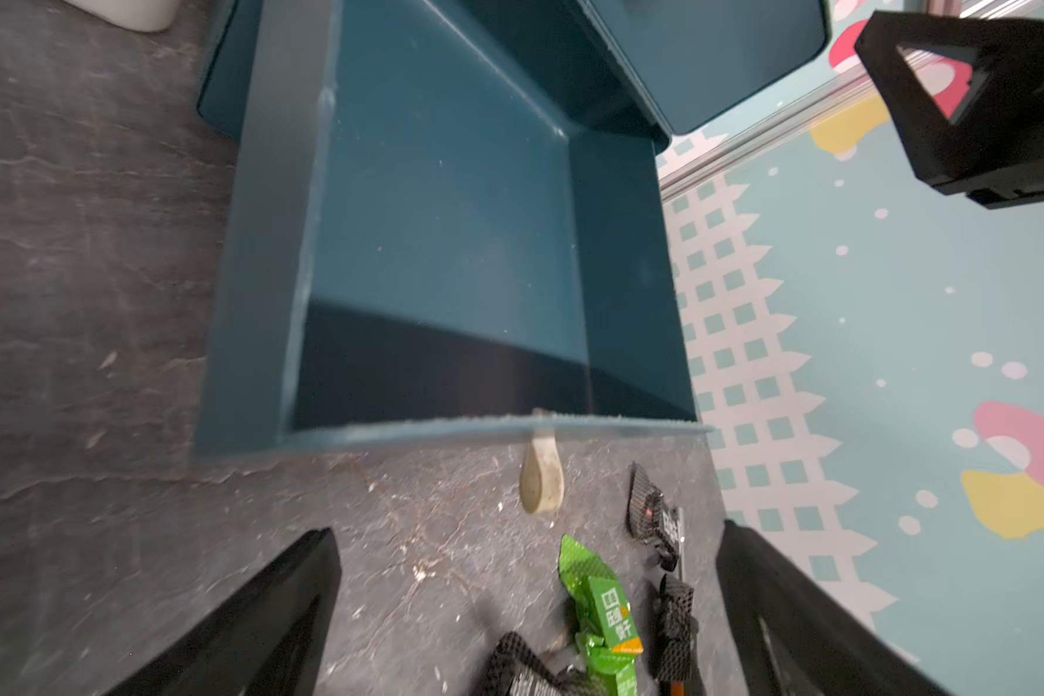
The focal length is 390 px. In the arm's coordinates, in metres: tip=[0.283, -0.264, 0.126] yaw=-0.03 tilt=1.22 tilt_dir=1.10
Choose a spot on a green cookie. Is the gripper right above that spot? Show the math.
Green cookie: pixel (602, 608)
Going straight down, the gripper lands at: (309, 570)
Offset right in the picture ≈ 0.181 m
Offset up in the picture ≈ -0.017 m
Picture right, in the arm's axes = (cos(yaw), sin(yaw)) = (cos(-0.03), sin(-0.03)) = (1.000, -0.030)
Picture up, in the arm's axes = (-sin(yaw), cos(yaw)) = (0.030, 1.000)
Move = offset right × picture right + offset up × picture up = 0.181 × (1.000, -0.030) + (-0.017) × (0.030, 1.000) = (0.180, -0.022) m
Target = tip + move = (0.283, -0.264) + (0.180, -0.022) = (0.463, -0.286) m
Length of the move = √(0.180² + (-0.022)²) = 0.181 m
Lined up (within 0.02 m)? 0.181 ≥ 0.02, so no
